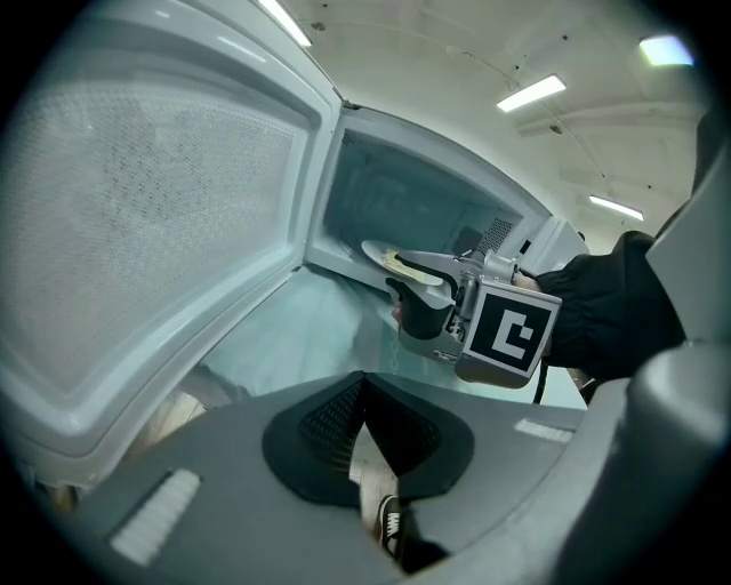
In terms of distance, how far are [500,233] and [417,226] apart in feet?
0.873

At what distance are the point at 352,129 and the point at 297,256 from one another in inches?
7.38

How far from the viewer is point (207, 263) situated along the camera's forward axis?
0.107 metres

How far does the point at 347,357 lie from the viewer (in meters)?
0.187

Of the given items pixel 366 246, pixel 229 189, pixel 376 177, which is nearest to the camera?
pixel 229 189

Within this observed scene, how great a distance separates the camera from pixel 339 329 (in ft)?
0.705

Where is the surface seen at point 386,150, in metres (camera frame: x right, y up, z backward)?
(0.031, 0.196, -0.205)

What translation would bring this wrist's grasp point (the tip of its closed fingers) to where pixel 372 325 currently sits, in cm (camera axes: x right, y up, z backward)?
(0.4, 0.1, -13.2)

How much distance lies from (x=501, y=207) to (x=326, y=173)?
26.0 cm

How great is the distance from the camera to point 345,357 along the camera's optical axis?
0.186 meters

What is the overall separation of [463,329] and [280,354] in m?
0.172

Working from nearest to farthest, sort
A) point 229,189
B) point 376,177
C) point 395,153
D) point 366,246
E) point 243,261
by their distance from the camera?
point 229,189 < point 243,261 < point 395,153 < point 366,246 < point 376,177

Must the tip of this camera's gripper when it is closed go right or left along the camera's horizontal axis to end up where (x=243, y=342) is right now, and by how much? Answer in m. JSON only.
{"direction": "left", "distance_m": 0.131}

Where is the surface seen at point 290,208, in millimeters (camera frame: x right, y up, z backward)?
(-89, 96, -187)

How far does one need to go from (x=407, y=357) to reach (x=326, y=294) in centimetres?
14.7

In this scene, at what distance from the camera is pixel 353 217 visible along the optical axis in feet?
1.571

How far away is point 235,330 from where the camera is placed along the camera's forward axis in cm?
15.5

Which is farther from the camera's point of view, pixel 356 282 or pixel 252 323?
pixel 356 282

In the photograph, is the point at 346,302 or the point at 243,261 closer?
the point at 243,261

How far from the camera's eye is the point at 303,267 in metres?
0.284

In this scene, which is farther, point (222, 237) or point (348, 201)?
point (348, 201)

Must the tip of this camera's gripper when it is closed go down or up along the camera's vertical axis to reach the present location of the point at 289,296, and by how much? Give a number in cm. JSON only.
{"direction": "up", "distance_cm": 4.2}

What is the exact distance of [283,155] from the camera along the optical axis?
130 millimetres

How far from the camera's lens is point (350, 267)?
273 mm

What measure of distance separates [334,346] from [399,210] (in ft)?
1.360

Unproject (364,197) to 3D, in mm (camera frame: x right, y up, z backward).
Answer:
(0, 256, -449)

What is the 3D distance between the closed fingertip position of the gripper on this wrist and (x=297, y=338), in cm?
10.9
